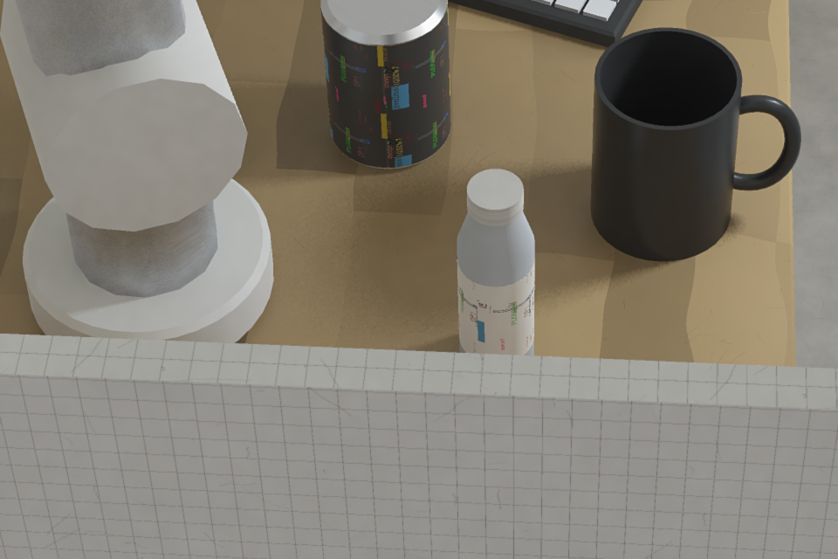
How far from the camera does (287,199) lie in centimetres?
160.2

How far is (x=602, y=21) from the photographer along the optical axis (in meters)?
1.678

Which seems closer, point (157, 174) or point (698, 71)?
point (157, 174)

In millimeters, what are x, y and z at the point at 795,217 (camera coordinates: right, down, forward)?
(390, -64, 2775)

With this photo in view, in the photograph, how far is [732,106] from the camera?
4.893 feet

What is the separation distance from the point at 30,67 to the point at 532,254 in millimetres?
286

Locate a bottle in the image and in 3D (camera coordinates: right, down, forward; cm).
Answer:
(496, 268), at (4.1, -0.6, 143.4)

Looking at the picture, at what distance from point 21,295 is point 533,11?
375 millimetres

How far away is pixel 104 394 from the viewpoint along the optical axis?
40.34 inches

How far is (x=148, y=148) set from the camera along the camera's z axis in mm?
1398

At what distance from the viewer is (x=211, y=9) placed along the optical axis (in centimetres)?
171.6

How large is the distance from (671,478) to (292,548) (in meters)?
0.162

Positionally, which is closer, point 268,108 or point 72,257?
point 72,257

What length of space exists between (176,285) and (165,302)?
0.039 feet

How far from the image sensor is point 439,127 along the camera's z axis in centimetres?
160.7

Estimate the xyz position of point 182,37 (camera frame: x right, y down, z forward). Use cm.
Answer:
(-12.4, -12.6, 139.9)

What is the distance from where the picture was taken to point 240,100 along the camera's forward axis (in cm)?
165.9

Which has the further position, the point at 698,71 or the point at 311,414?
the point at 698,71
